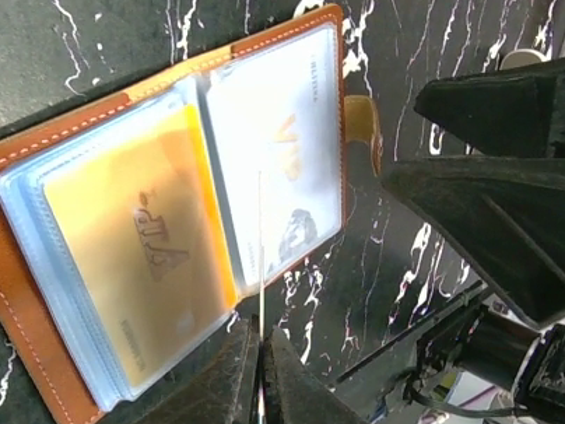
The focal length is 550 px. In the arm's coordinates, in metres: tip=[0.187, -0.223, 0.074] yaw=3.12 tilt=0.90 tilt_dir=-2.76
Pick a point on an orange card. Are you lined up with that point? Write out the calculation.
Orange card: pixel (143, 246)
Where the gripper would land if lowered straight down: (145, 269)
Error right in the image ≈ 0.001 m
Error up in the image ≈ 0.008 m
Image right, in the arm's axes = (cos(yaw), sin(yaw)) = (cos(3.12), sin(3.12)) = (-1.000, 0.022)
Image up, in the arm's axes = (-sin(yaw), cos(yaw)) = (-0.022, -1.000)
Move = error right × image right + error up × image up = 0.001 × (-1.000, 0.022) + 0.008 × (-0.022, -1.000) = (-0.001, -0.008) m
Goal = tip + move = (0.187, -0.223) + (-0.001, -0.008) = (0.186, -0.231) m
Length of the move = √((-0.001)² + (-0.008)²) = 0.008 m
Lined up (within 0.02 m)? 0.008 < 0.02, so yes
